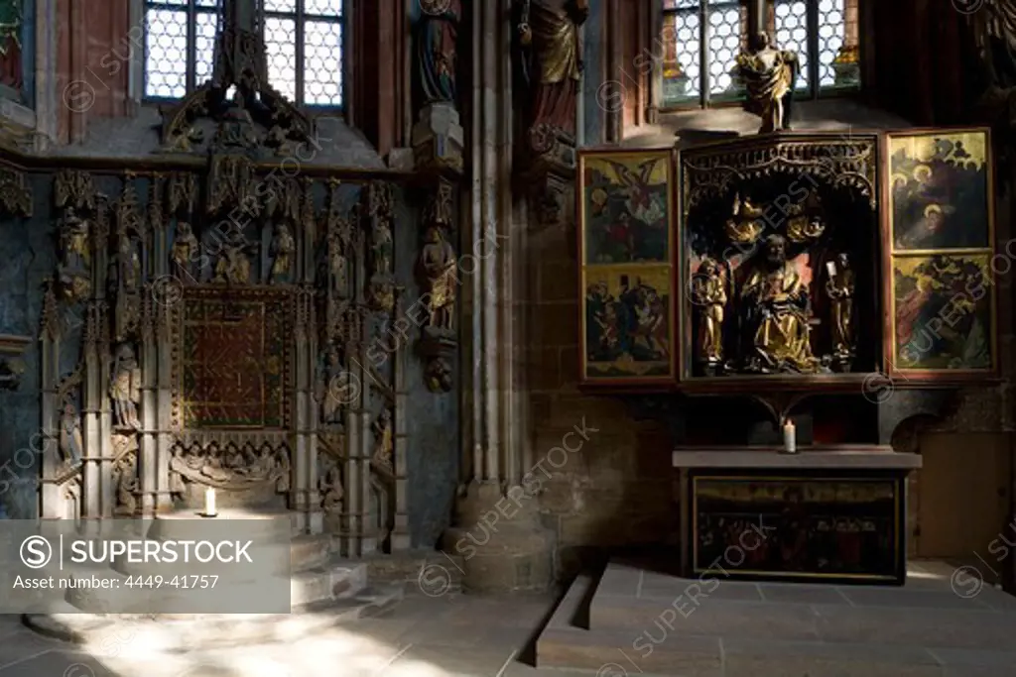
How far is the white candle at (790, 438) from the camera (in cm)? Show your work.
Endpoints: (788, 418), (790, 453)
Physical size ~ 29.1 cm
Apparent size = sqrt((790 - 788)**2 + (453 - 418)**2) = 35 px
Focal length ~ 900 px
Depth = focal length * physical size / apparent size = 900 * 29.1 / 35 = 748.3 cm
